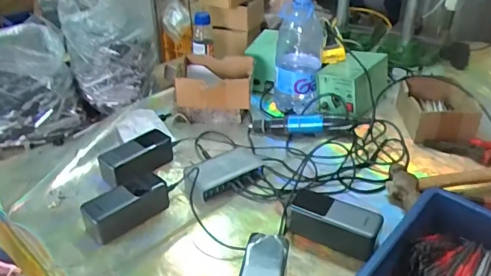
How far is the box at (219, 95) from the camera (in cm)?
94.7
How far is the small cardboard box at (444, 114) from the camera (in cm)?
88.1
